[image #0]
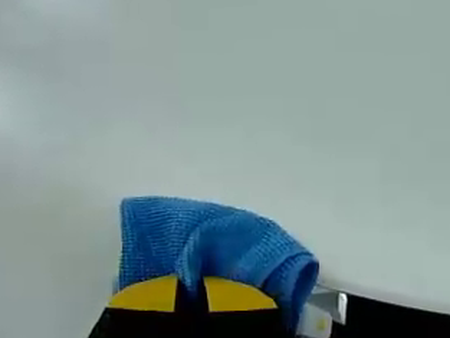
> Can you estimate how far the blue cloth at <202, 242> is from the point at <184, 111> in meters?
about 0.090 m
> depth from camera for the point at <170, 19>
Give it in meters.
about 0.209 m
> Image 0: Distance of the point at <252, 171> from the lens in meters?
about 0.155 m
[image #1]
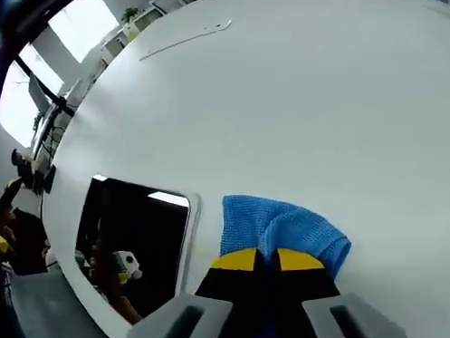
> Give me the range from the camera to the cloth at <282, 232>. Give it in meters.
about 0.106 m
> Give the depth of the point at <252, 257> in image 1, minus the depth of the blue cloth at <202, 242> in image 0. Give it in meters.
-0.020 m
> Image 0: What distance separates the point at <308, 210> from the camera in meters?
about 0.142 m
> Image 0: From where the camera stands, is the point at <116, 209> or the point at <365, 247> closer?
the point at <365, 247>
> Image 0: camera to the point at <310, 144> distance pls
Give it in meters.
about 0.153 m
